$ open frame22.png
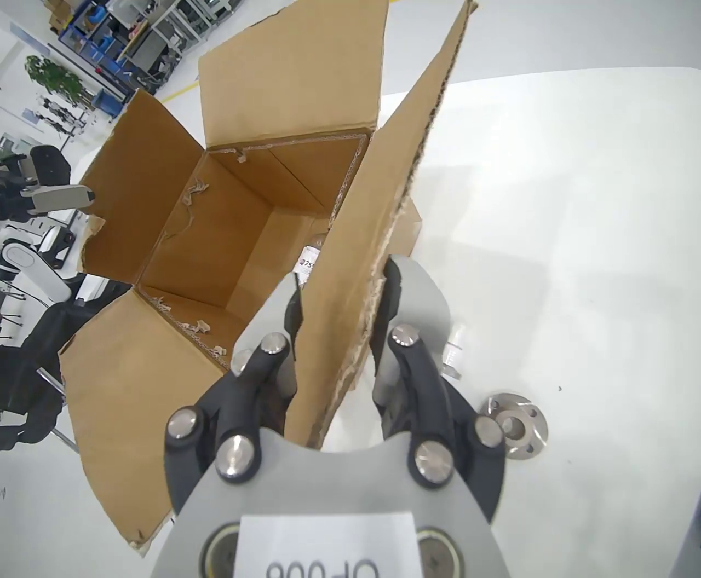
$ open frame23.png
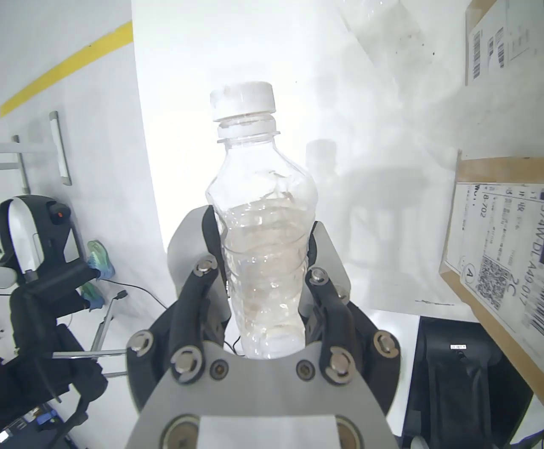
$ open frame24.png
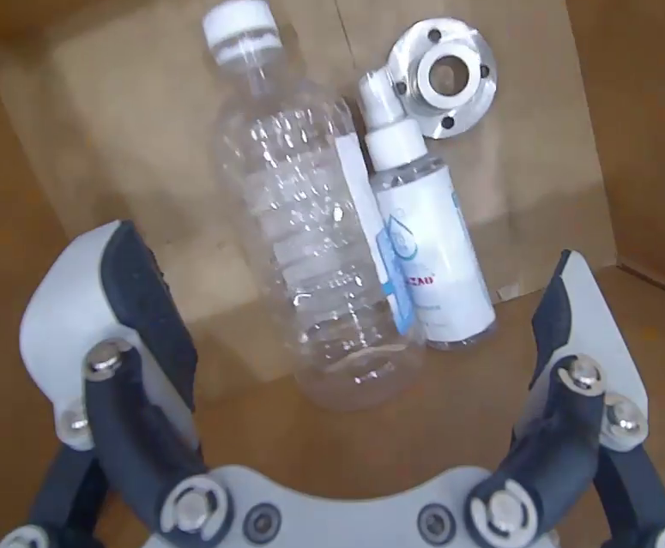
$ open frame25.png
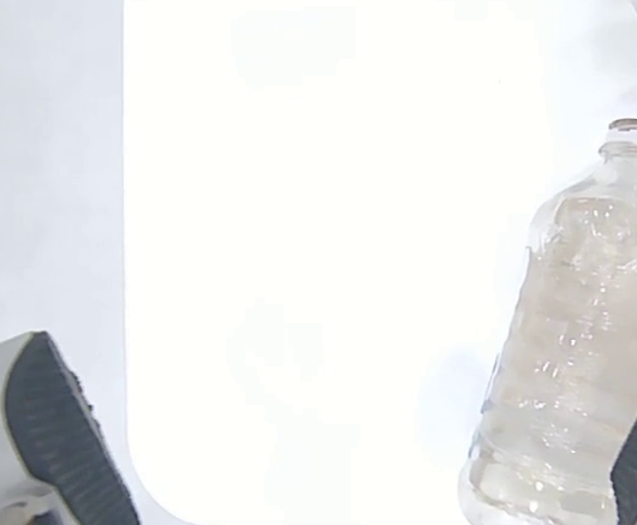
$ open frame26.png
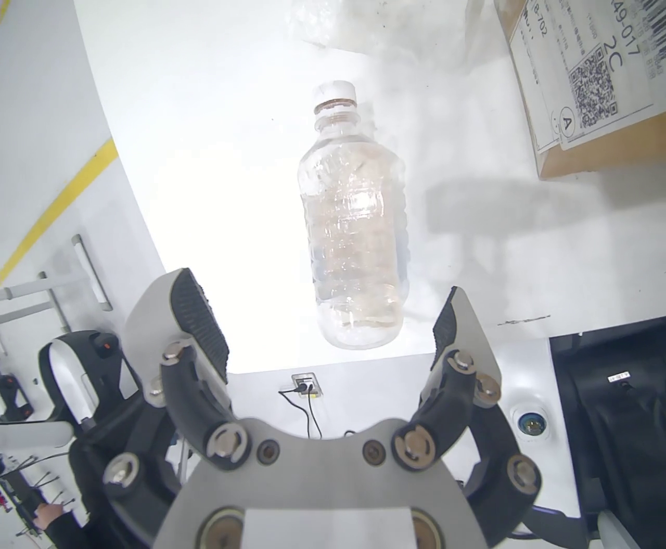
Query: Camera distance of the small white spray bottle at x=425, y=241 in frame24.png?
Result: Its depth is about 18.2 centimetres.
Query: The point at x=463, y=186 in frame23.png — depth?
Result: It's 15.8 centimetres away.
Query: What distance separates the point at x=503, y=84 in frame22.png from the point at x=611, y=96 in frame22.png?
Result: Somewhere around 13.2 centimetres.
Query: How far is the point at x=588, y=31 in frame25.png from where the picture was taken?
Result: Estimated at 25.8 centimetres.
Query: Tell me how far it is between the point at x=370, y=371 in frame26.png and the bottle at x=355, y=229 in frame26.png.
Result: Around 87.7 centimetres.
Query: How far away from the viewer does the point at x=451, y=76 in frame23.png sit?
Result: 15.4 centimetres from the camera.
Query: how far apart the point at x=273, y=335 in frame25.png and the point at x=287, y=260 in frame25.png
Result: roughly 4.1 centimetres
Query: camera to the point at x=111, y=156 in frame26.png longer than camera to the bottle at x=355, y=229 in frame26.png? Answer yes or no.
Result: Yes
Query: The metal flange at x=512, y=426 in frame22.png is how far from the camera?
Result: Approximately 21.7 centimetres.
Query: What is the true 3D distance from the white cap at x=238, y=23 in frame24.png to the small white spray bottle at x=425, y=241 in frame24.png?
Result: Around 12.0 centimetres, point to point.
